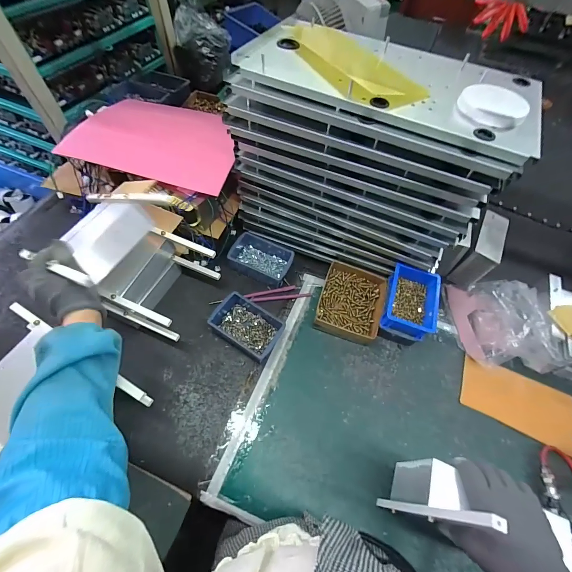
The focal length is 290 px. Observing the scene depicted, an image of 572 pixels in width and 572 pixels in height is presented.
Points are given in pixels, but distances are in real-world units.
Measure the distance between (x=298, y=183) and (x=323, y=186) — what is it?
2.25 inches

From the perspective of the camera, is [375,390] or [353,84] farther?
[375,390]

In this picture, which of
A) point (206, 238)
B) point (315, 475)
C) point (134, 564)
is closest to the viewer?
point (134, 564)

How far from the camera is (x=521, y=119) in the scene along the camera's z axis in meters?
0.420

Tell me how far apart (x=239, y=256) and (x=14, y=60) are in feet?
2.148

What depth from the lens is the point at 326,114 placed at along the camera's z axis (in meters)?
0.468

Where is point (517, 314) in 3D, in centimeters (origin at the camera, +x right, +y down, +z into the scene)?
(48.5, 6.0, 59.8)

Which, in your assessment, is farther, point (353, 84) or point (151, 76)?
point (151, 76)

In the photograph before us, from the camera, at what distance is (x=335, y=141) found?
49.4cm

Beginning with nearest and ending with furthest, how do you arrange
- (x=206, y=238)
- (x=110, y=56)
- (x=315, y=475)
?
(x=315, y=475) < (x=206, y=238) < (x=110, y=56)

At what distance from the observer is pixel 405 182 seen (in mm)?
497

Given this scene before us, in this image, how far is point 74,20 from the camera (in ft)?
3.034

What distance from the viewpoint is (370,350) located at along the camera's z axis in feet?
2.079

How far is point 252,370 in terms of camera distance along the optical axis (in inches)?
23.44

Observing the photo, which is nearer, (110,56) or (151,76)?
(151,76)

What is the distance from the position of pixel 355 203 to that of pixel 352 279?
19.6 cm

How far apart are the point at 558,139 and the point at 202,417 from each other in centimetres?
183.0

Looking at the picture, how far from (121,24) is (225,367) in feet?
3.976

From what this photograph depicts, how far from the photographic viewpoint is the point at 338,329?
2.046ft

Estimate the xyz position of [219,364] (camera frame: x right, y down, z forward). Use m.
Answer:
(-0.139, 0.164, 0.598)

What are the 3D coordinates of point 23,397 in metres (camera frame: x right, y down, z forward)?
(-0.297, 0.126, 0.324)

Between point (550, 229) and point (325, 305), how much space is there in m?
0.822

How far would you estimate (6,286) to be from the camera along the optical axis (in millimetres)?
664
